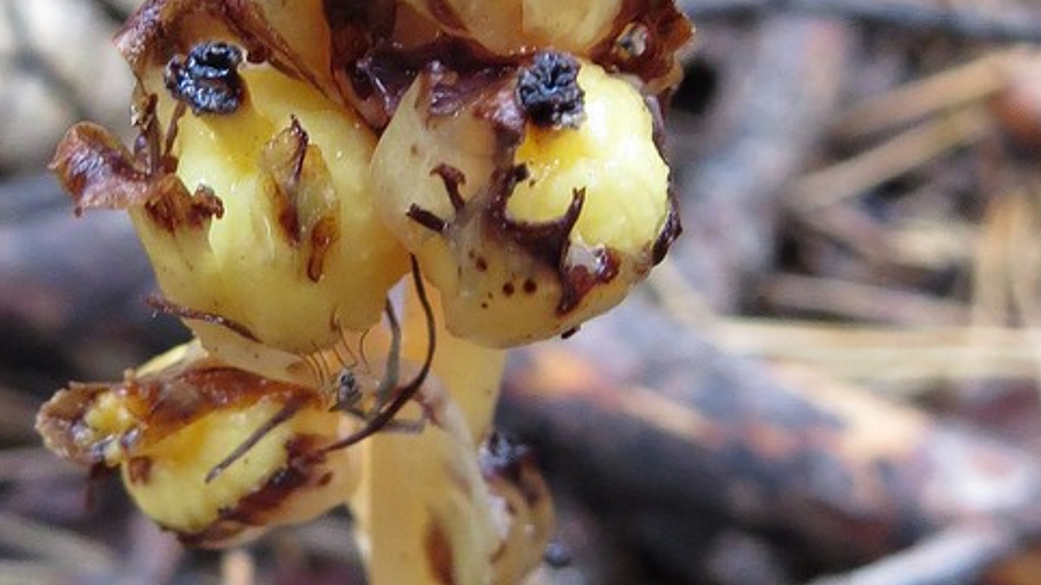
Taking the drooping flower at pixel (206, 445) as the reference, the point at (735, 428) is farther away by 3.9 inches.
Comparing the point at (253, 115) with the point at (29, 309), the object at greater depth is the point at (29, 309).
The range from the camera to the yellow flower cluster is 5.4 inches.
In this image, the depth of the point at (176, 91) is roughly 5.3 inches.
